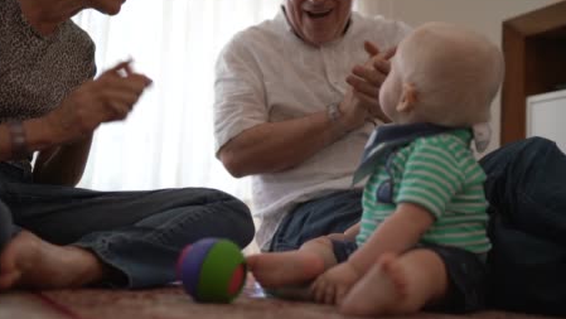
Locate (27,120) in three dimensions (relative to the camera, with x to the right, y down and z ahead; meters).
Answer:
(-0.44, -0.07, 1.14)

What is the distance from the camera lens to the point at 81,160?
4.50 feet

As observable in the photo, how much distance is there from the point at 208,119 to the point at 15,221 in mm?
1577

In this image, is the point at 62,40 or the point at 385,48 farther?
the point at 385,48

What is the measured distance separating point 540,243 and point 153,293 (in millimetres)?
587

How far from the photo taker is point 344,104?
1401 mm

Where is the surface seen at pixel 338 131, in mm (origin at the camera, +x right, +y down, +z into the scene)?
(115, -58, 1426)

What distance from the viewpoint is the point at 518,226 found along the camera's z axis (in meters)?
1.08

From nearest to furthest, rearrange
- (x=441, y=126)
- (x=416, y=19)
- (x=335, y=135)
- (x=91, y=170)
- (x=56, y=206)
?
(x=441, y=126) < (x=56, y=206) < (x=335, y=135) < (x=91, y=170) < (x=416, y=19)

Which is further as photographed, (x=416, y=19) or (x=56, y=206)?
(x=416, y=19)

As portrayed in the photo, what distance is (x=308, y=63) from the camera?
5.11 feet

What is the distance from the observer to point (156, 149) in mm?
2630

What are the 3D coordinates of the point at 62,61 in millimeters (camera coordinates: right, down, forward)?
(-430, -192, 1302)

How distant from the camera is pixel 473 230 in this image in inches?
39.5

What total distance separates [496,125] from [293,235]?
77.4 inches

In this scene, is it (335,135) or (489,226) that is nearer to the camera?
(489,226)

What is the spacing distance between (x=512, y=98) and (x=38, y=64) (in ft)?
4.82

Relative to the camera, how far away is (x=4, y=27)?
1152 mm

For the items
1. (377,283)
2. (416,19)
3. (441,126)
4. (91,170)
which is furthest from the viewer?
(416,19)

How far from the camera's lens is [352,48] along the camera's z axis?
1.59m

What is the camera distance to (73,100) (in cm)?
105

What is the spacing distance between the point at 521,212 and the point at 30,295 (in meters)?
0.73

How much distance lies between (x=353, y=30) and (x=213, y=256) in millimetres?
860
